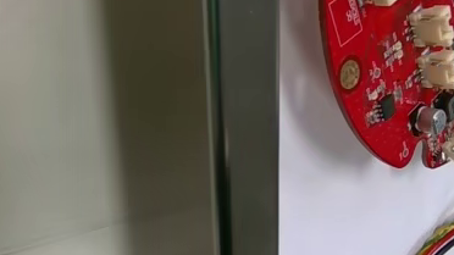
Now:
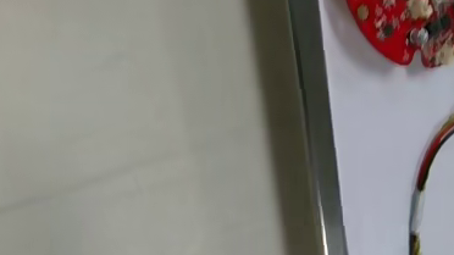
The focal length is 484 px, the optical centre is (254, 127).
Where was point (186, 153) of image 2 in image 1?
[74, 239]
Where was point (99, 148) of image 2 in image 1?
out of view
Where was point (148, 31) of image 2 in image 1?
[24, 11]
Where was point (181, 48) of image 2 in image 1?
[88, 53]
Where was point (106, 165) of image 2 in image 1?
out of view
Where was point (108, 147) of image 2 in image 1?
out of view
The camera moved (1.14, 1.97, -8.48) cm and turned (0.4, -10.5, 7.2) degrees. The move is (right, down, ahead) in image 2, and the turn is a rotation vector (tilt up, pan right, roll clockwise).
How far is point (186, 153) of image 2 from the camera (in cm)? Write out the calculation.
Match in image 1: (74, 239)
Lens distortion: small
Without the rotation = (74, 239) rotated by (-0.4, 10.5, -7.2) degrees = (184, 253)
Disparity in y = 253 - 153 = 100 px
Pixels from centre = 253 - 127 = 126 px
Depth = (focal length · move down - pixels from centre · move ahead) / disparity = (484 · 1.97 - 126 · (-8.48)) / 100 = (953.48 - (-1068.48)) / 100 = 2021.96 / 100 = 20.2 cm
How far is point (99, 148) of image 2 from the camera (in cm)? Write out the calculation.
Match in image 1: out of view, so can't triangulate
Estimated depth ≈ 18.6 cm
